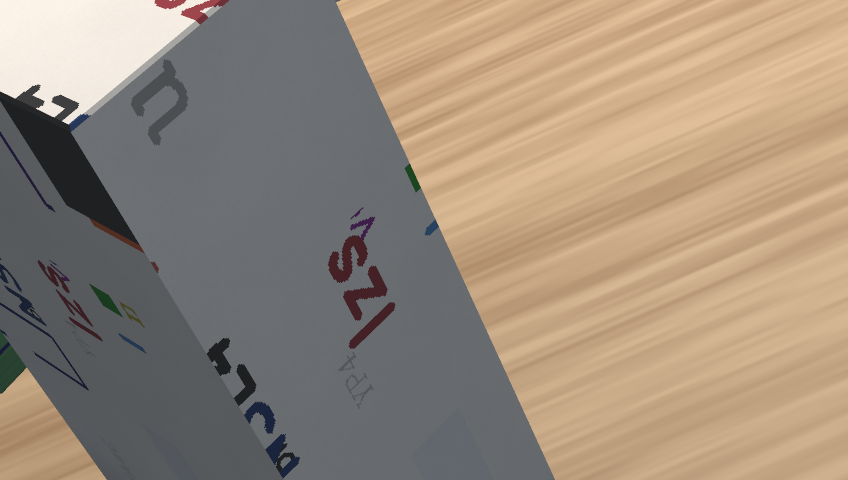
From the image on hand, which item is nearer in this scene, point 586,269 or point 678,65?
point 586,269

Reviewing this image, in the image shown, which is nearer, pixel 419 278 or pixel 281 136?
pixel 281 136

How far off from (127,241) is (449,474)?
112mm

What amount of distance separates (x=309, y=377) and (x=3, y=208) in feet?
0.260

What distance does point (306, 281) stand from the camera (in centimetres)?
36.6

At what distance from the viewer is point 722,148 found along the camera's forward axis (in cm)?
56.4

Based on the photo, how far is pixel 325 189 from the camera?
0.362m

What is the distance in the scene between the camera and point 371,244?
0.375 metres

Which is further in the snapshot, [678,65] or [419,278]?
[678,65]

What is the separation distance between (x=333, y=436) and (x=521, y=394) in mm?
139

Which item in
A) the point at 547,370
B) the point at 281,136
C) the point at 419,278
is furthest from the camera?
the point at 547,370

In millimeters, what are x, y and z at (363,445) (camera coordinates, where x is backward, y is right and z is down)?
(-393, -13, 45)

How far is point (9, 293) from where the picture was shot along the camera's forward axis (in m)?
0.451

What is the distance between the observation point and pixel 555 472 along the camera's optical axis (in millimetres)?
490

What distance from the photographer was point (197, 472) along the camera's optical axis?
43.6 centimetres

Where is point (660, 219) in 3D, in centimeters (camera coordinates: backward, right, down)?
(-54.9, 7.3, -0.6)

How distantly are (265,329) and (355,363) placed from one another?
28mm

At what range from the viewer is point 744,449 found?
47.3 cm

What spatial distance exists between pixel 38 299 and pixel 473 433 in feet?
0.361

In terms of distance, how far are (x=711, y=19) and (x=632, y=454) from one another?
19.1 centimetres

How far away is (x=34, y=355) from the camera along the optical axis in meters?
0.483

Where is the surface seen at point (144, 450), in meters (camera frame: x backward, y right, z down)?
(-0.464, -0.073, 0.055)

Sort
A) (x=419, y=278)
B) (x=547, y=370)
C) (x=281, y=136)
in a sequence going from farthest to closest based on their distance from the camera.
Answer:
1. (x=547, y=370)
2. (x=419, y=278)
3. (x=281, y=136)
